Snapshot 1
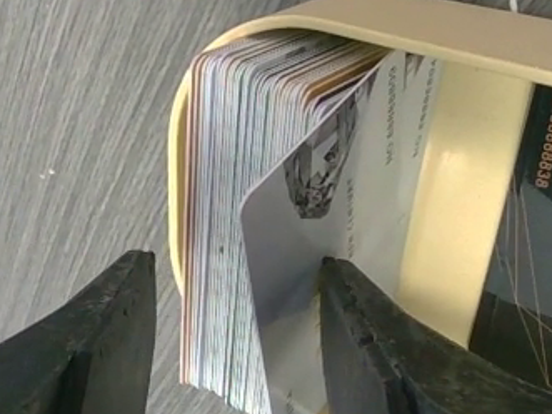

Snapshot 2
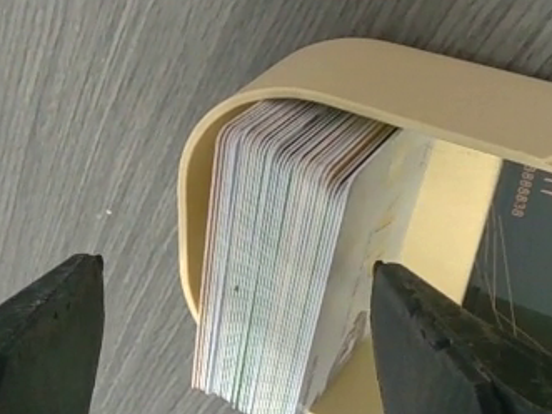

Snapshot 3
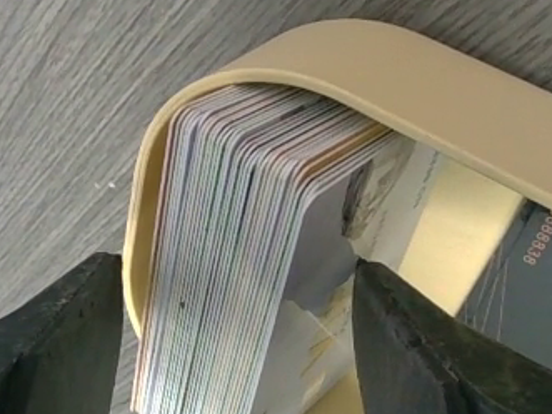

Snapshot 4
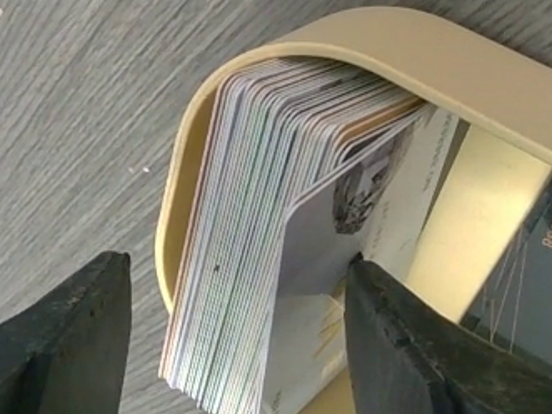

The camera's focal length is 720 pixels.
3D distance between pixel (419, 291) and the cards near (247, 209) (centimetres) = 7.4
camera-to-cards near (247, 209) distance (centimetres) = 13.5
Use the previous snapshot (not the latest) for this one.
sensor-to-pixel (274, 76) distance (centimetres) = 12.4
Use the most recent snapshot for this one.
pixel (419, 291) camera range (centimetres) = 19.2
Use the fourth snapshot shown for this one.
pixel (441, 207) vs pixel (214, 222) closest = pixel (214, 222)
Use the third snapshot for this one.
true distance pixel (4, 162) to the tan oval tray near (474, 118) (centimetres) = 17.6
